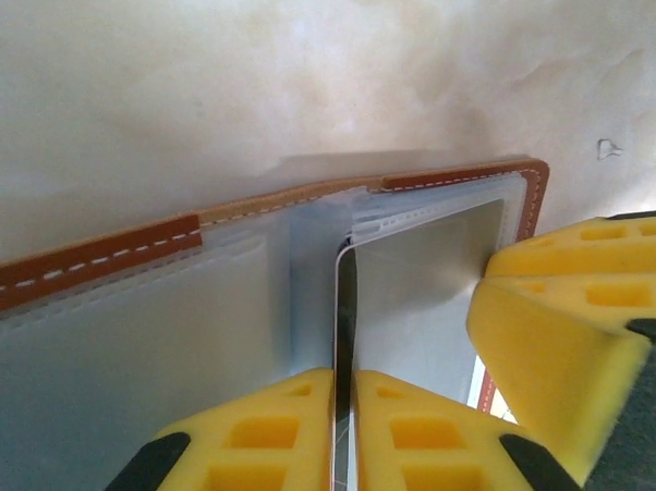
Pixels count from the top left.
Query: What lateral offset separates the credit card near (420, 295) from the gripper's fingertips in centimetres? No need to be exact.
Result: Right by 2 centimetres.
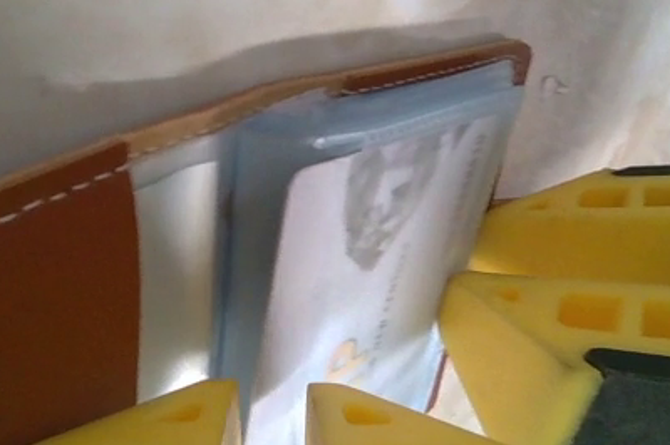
Query: What lateral offset separates the pale credit card near (389, 251) from the gripper's fingertips in centimetres? No need to be exact.
Result: Right by 2 centimetres.
